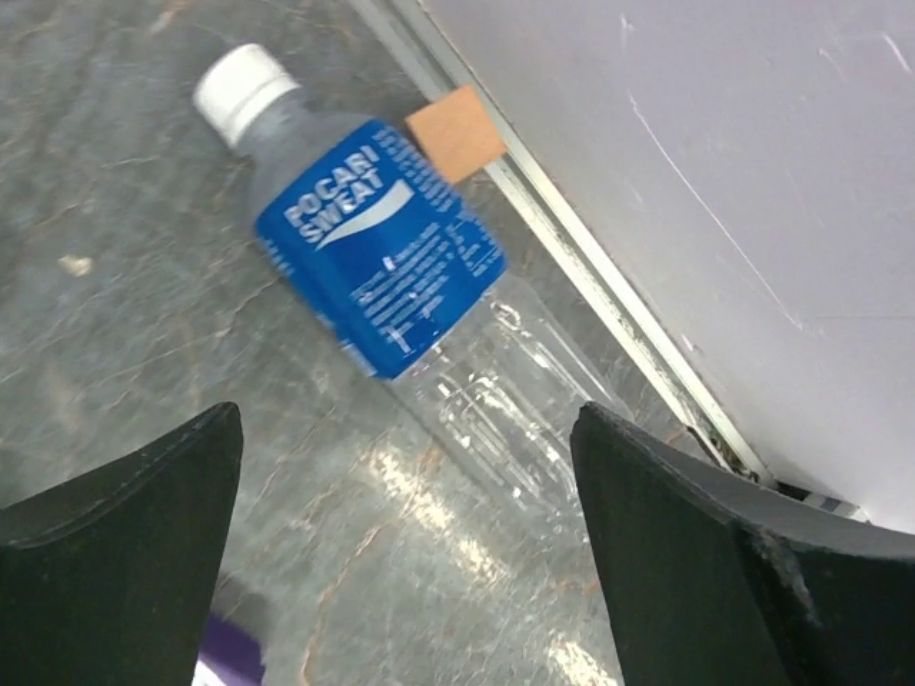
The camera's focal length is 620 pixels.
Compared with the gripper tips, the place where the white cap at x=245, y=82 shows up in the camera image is higher.
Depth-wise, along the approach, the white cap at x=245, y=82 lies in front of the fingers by 0.112 metres.
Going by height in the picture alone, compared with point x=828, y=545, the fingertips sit higher.
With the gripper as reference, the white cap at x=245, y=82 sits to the left.
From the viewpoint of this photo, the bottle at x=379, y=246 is 0.196 metres away.
